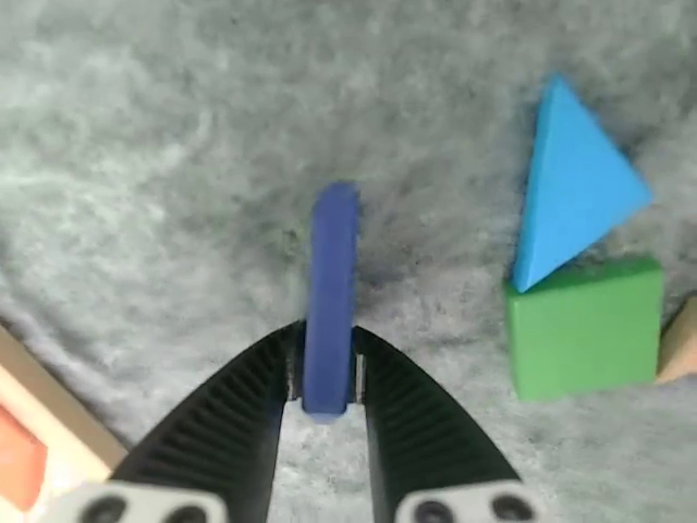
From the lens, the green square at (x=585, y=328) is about 4.9 in away.
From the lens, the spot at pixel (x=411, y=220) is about 4.5 in away.
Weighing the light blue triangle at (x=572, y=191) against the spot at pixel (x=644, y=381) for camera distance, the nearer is the light blue triangle at (x=572, y=191).
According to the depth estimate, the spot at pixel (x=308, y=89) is 3.9 in from the camera.
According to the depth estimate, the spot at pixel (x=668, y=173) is 4.3 in from the camera.
